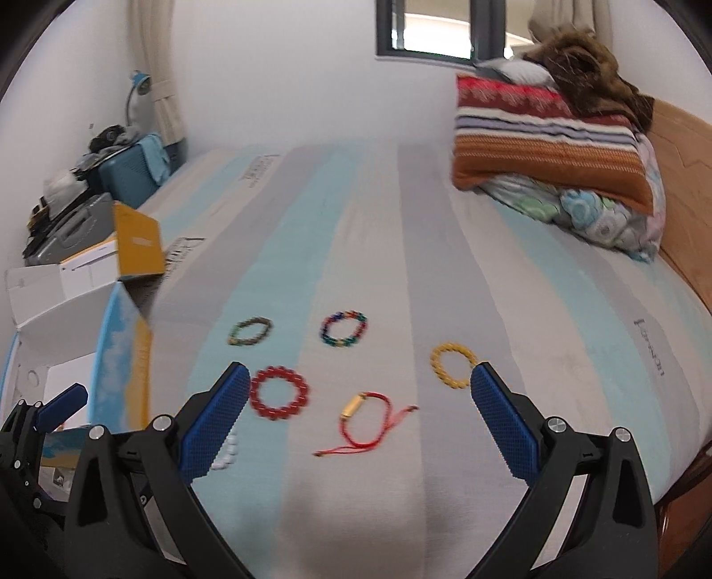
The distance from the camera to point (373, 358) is 13 inches.
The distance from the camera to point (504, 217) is 27 inches.
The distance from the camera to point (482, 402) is 4 inches.
